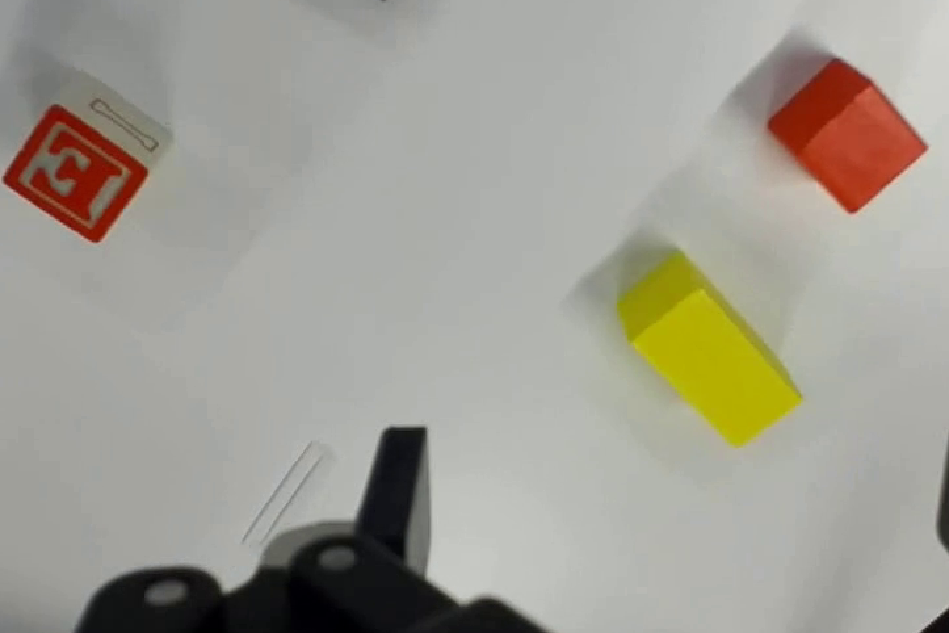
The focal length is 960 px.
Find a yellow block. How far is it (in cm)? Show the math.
Pixel: (712, 355)
Edge pixels: (640, 281), (769, 426)
Size in the image = √((769 − 640)² + (426 − 281)²) = 194 px
Actual size ≈ 6.7 cm
Depth = focal length × actual size ÷ size in the image = 960 × 6.7 ÷ 194 = 33.2 cm
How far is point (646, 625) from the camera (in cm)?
40.6
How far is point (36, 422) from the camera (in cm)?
33.2
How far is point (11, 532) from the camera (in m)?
0.355
